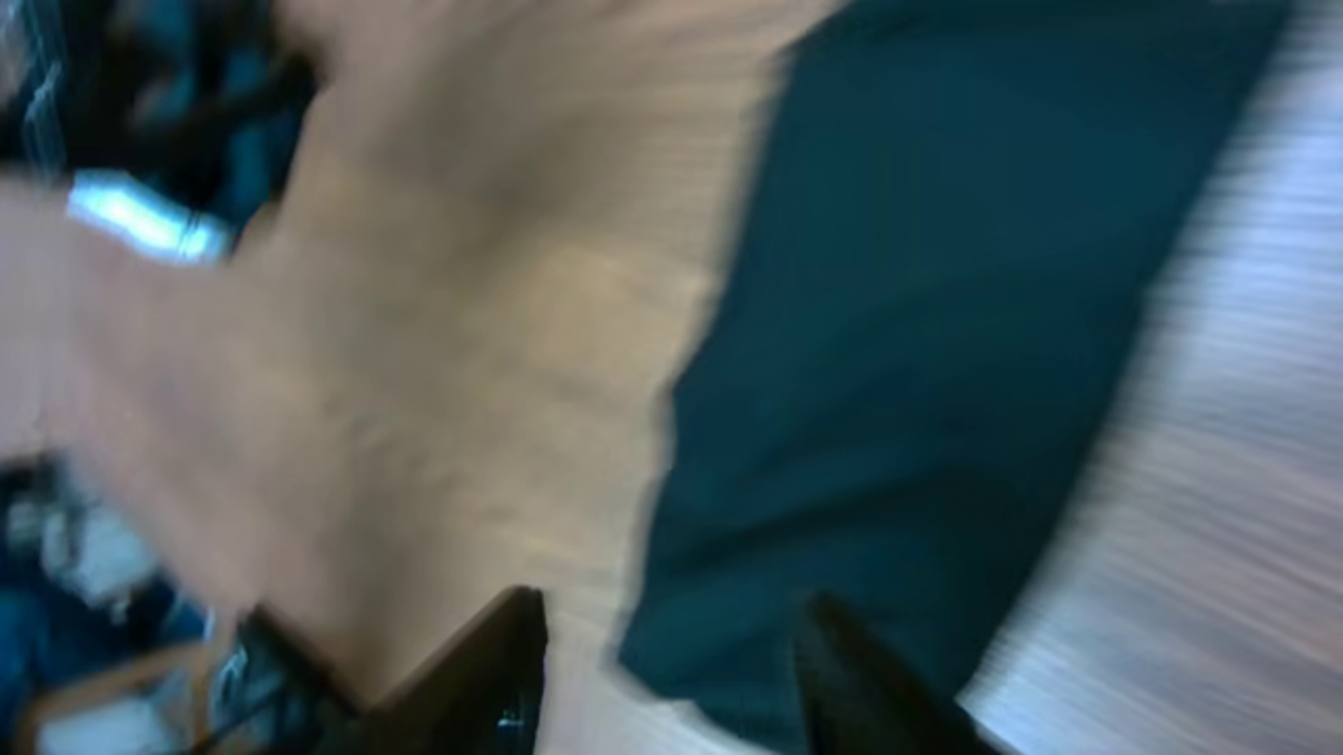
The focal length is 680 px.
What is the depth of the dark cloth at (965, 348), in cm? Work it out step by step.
True size ≈ 15.0 cm
Edges: (739, 247), (1105, 411)
Apparent size = √((1105 - 739)² + (411 - 247)²) = 401 px
Depth = focal length × true size / apparent size = 680 × 15.0 / 401 = 25.4 cm
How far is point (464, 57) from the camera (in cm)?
38.5
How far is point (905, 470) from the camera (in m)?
0.254
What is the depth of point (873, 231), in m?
0.263
